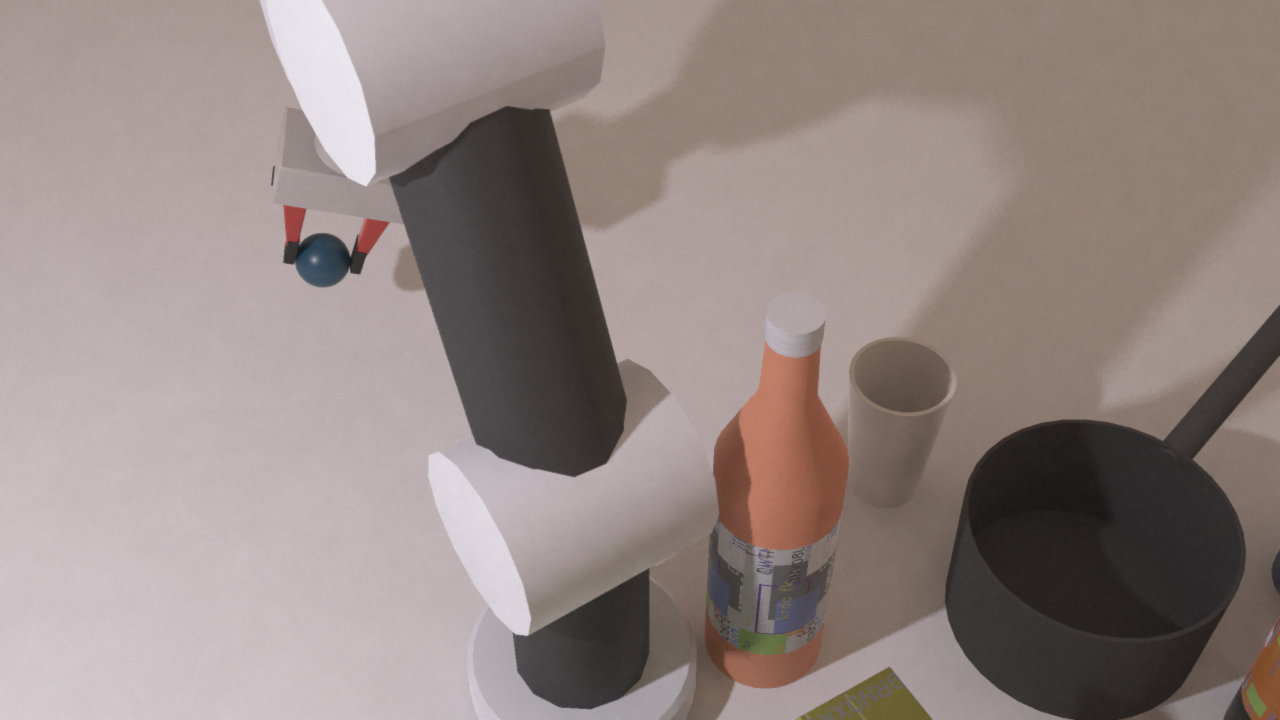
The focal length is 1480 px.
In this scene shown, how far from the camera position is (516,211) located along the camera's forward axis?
69.0 cm

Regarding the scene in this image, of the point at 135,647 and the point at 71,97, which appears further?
the point at 71,97

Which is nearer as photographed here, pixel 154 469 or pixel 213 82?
pixel 154 469

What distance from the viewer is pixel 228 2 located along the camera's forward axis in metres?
1.468

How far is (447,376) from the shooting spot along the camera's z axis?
3.689ft

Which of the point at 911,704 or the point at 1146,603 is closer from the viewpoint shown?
the point at 911,704

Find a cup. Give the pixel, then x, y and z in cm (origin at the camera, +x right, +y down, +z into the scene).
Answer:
[890,435], at (16.4, 4.9, 96.8)

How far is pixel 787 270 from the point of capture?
120.2 cm

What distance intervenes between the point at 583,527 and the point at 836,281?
50.3 centimetres

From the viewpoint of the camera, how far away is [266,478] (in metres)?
1.058

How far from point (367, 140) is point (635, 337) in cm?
52.5

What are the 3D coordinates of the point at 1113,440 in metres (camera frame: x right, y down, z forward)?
(0.311, 0.053, 0.971)

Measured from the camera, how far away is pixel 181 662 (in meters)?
0.955

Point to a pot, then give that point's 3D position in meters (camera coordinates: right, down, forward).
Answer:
(1100,555), at (0.313, 0.133, 1.004)

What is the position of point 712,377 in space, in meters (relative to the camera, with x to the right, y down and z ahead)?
(0.055, 0.013, 1.122)

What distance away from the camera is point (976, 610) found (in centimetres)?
91.7

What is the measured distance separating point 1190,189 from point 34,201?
0.990 m

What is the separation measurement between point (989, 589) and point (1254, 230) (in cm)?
51.8

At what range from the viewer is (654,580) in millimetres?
958
